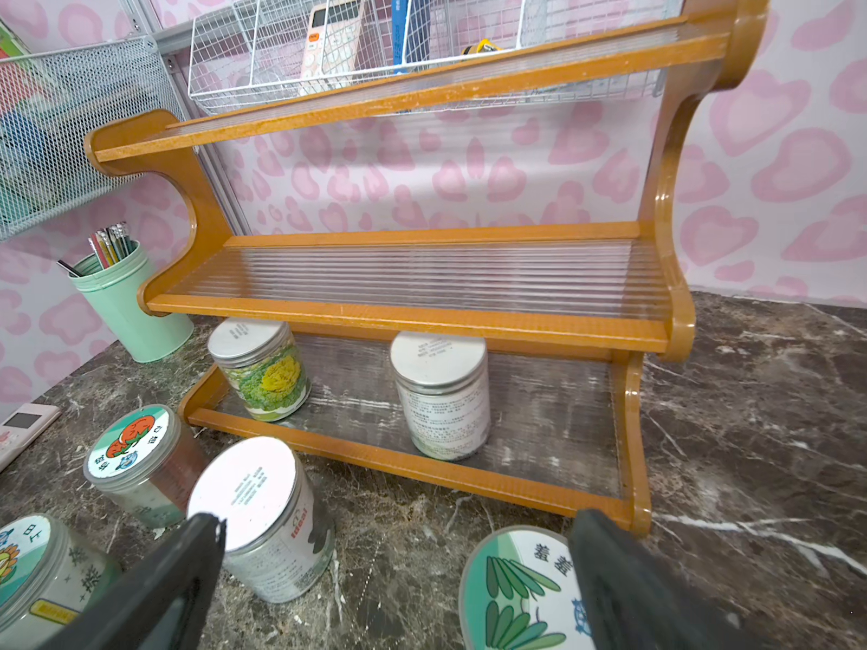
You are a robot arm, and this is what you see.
<question>What lateral offset separates the labelled plain jar at pixel column 440, row 364 from the gripper's fingertips? [cm]</question>
<answer>3.9 cm right</answer>
<question>how far forward along the approach axis is the labelled plain jar at pixel column 440, row 364 relative to the finger tips
[cm]</question>
<answer>19.9 cm</answer>
